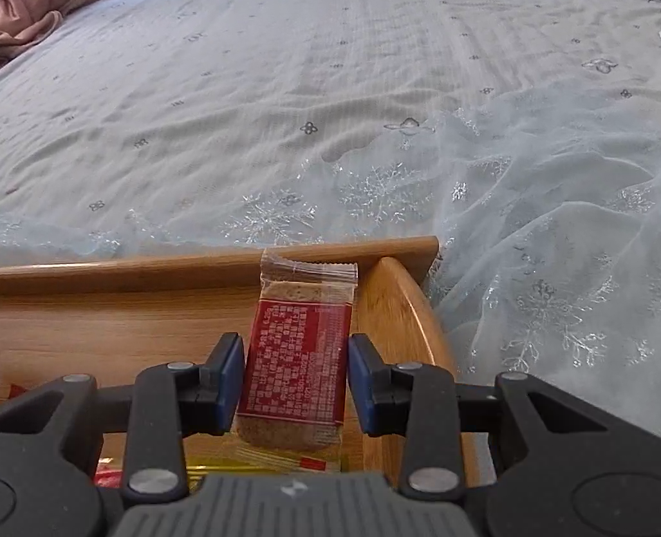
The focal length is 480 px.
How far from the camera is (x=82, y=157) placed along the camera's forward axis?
1.306 ft

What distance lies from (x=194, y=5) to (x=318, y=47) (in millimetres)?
461

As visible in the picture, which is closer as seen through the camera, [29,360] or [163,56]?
[29,360]

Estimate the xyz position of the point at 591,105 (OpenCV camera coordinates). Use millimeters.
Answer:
(244, -144, 378)

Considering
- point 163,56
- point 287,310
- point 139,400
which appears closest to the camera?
point 139,400

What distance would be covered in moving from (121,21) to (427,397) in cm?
104.0

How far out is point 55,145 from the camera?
1.407 feet

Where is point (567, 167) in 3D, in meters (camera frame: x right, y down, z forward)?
(0.152, -0.061, 0.276)

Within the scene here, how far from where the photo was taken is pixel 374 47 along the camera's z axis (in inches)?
20.90

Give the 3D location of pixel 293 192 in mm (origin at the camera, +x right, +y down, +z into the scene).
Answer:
(-25, -51, 321)

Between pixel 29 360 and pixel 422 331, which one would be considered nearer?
pixel 422 331

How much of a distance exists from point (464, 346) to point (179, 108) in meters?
0.372

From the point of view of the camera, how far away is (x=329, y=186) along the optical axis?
0.320m

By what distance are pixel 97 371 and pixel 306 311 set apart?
0.455 ft

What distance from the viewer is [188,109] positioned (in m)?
0.440

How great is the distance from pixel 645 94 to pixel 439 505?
502 mm

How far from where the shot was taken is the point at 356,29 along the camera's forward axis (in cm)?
58.3

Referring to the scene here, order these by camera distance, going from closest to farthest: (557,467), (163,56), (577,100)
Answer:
(557,467)
(577,100)
(163,56)

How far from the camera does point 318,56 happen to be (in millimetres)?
515

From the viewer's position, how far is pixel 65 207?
1.134 feet

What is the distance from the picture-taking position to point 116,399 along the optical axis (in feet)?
0.287

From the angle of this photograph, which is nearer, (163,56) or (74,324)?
(74,324)

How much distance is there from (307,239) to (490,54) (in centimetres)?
35.3
